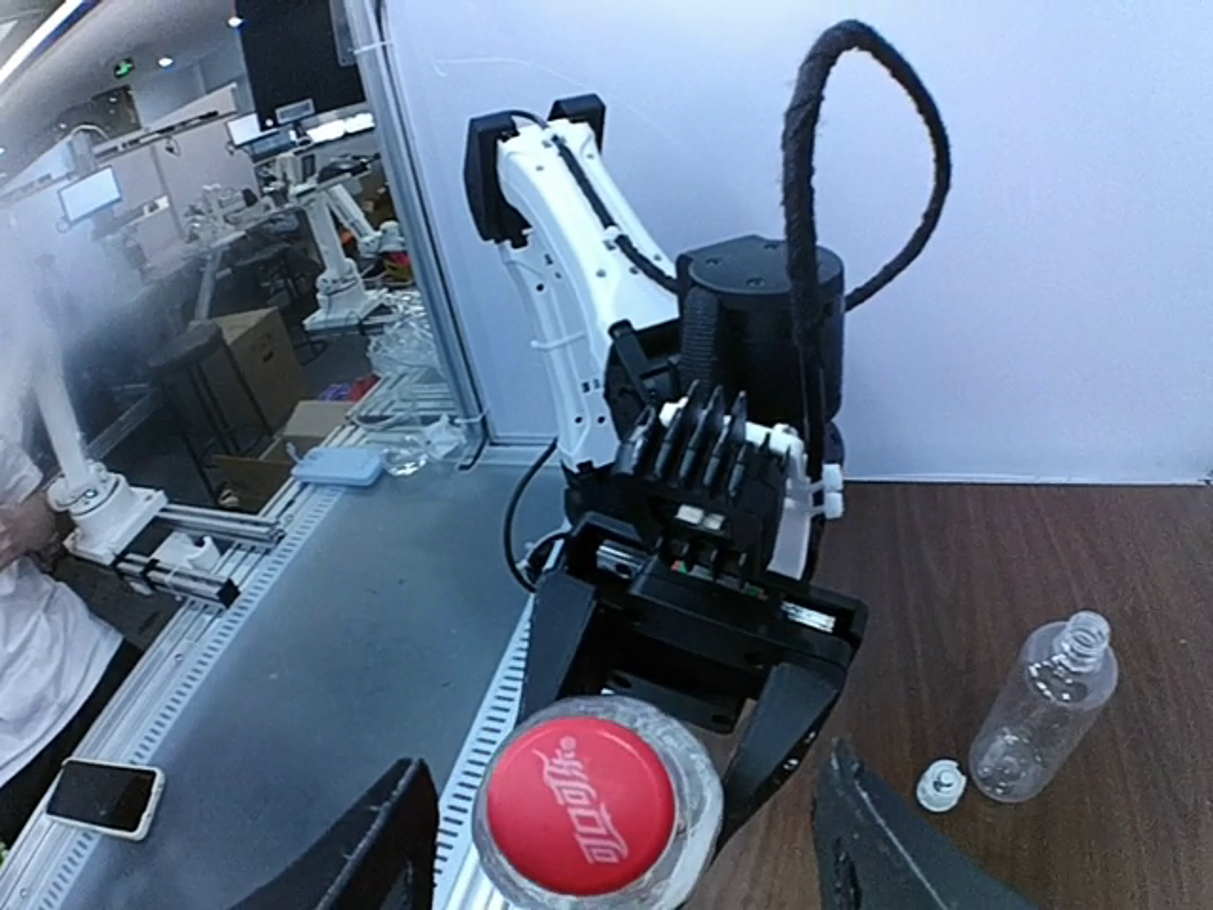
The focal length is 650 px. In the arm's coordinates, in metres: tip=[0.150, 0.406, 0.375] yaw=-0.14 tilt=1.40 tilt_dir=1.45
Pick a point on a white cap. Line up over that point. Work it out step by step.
White cap: at (941, 787)
Spot straight below the gripper: (626, 796)
Offset right in the picture ≈ 0.186 m
Offset up in the picture ≈ 0.134 m
Picture right, in the arm's axes = (cos(yaw), sin(yaw)) = (cos(-0.14), sin(-0.14)) = (0.990, -0.140)
Picture up, in the arm's axes = (-sin(yaw), cos(yaw)) = (0.140, 0.990)
Move = offset right * picture right + offset up * picture up = 0.186 * (0.990, -0.140) + 0.134 * (0.140, 0.990) = (0.203, 0.107) m
Goal = tip + move = (0.150, 0.406) + (0.203, 0.107) = (0.353, 0.513) m
Distance to move = sqrt(0.203^2 + 0.107^2) = 0.229 m
Lined up before moving (within 0.02 m)? 0.229 >= 0.02, so no
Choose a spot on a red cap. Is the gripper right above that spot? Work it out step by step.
Red cap: at (579, 797)
Spot straight below the gripper: (626, 796)
Offset right in the picture ≈ -0.006 m
Offset up in the picture ≈ -0.004 m
Picture right, in the arm's axes = (cos(yaw), sin(yaw)) = (cos(-0.14), sin(-0.14)) = (0.990, -0.140)
Picture up, in the arm's axes = (-sin(yaw), cos(yaw)) = (0.140, 0.990)
Move = offset right * picture right + offset up * picture up = -0.006 * (0.990, -0.140) + (-0.004) * (0.140, 0.990) = (-0.006, -0.003) m
Goal = tip + move = (0.150, 0.406) + (-0.006, -0.003) = (0.144, 0.403) m
Distance to move = sqrt((-0.006)^2 + (-0.003)^2) = 0.007 m
Lined up (within 0.02 m)? 0.007 < 0.02, so yes
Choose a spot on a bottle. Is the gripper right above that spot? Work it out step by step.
Bottle: at (1058, 687)
Spot straight below the gripper: (626, 796)
Offset right in the picture ≈ 0.231 m
Offset up in the picture ≈ 0.128 m
Picture right, in the arm's axes = (cos(yaw), sin(yaw)) = (cos(-0.14), sin(-0.14)) = (0.990, -0.140)
Picture up, in the arm's axes = (-sin(yaw), cos(yaw)) = (0.140, 0.990)
Move = offset right * picture right + offset up * picture up = 0.231 * (0.990, -0.140) + 0.128 * (0.140, 0.990) = (0.247, 0.094) m
Goal = tip + move = (0.150, 0.406) + (0.247, 0.094) = (0.397, 0.500) m
Distance to move = sqrt(0.247^2 + 0.094^2) = 0.264 m
Lined up (within 0.02 m)? 0.264 >= 0.02, so no
